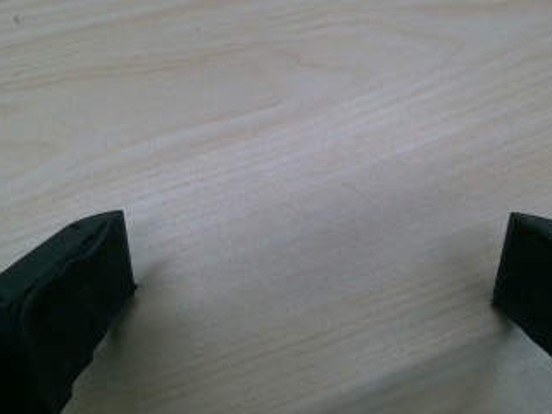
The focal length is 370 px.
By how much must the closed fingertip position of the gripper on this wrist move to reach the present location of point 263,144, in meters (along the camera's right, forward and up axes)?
(-0.015, 0.005, 0.026)

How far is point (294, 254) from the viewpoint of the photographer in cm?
10.1

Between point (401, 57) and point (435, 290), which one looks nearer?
point (435, 290)

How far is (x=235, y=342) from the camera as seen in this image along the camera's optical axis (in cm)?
9.1

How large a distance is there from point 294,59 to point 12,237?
0.10 meters

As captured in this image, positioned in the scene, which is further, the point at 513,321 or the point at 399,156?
the point at 399,156

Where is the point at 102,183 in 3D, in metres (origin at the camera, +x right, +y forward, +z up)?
(-0.052, 0.112, 0.007)

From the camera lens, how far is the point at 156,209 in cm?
10.8

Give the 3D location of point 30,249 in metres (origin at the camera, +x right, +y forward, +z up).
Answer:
(-0.068, 0.103, -0.012)

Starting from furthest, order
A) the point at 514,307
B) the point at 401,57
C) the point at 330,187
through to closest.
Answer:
the point at 401,57 → the point at 330,187 → the point at 514,307

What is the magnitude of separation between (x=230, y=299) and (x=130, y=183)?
4.7 cm

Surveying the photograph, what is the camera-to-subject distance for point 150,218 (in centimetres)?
10.6

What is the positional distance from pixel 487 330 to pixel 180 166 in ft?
0.31

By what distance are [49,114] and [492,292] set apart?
0.14 metres

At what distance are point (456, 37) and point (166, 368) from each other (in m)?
0.15

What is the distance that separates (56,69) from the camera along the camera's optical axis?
0.13 meters

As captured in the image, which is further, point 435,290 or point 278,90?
point 278,90

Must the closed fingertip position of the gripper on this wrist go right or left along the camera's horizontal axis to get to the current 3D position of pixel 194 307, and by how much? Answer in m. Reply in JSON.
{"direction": "left", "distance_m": 0.032}

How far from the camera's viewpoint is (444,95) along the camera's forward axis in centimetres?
12.5

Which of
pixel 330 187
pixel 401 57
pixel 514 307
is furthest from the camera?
pixel 401 57

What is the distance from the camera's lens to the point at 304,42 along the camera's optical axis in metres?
0.14

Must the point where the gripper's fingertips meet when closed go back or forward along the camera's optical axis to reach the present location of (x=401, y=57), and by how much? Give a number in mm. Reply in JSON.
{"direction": "forward", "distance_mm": 20}

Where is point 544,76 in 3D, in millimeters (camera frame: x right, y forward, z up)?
(93, 128, 45)

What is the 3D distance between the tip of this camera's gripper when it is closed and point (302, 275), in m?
0.02

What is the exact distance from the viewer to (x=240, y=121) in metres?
0.12

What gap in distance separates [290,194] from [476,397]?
0.07 m

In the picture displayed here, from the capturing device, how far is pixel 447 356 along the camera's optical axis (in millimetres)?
89
